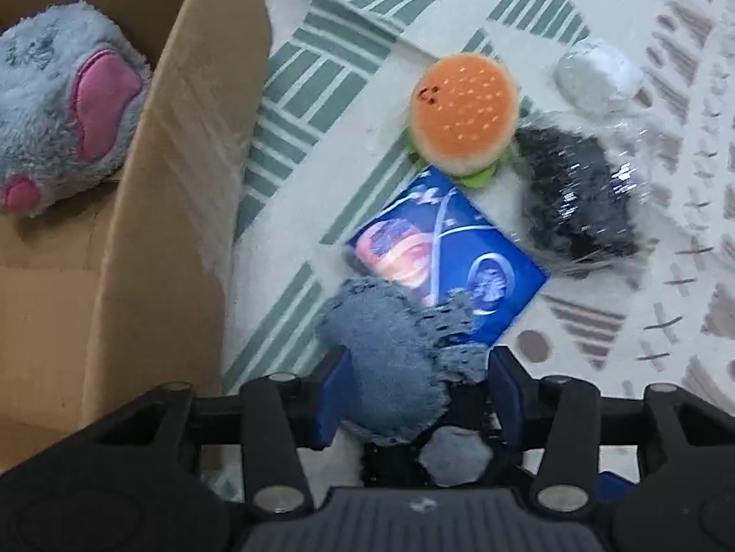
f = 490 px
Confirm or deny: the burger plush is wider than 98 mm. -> No.
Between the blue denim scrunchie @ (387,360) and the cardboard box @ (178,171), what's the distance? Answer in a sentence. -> They're about 99 mm apart.
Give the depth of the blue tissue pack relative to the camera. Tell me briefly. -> Estimated at 196 mm.
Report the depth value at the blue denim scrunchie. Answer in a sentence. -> It's about 176 mm away.
